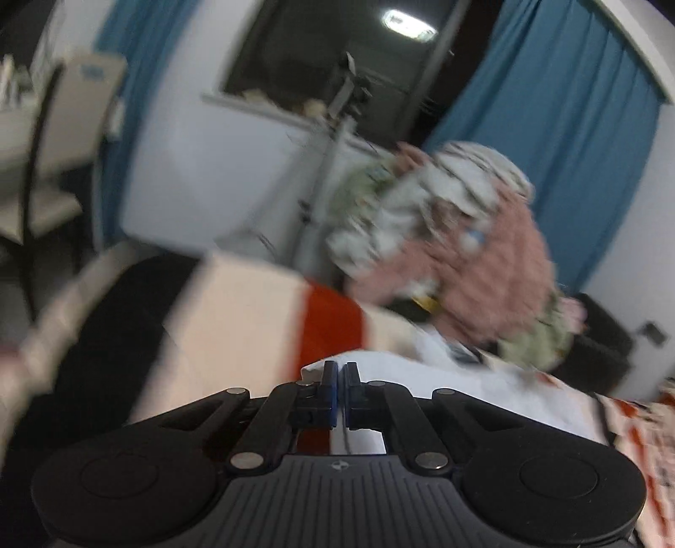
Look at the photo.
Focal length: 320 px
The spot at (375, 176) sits 104 centimeters from the camera.
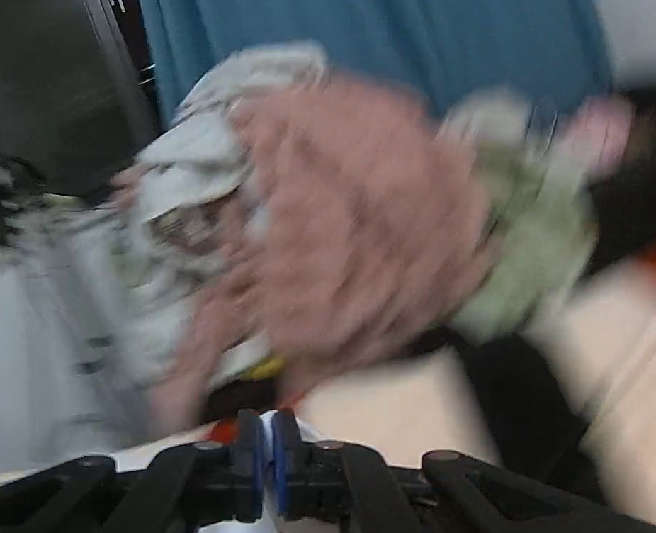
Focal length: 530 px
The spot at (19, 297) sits 138 centimeters from the camera.
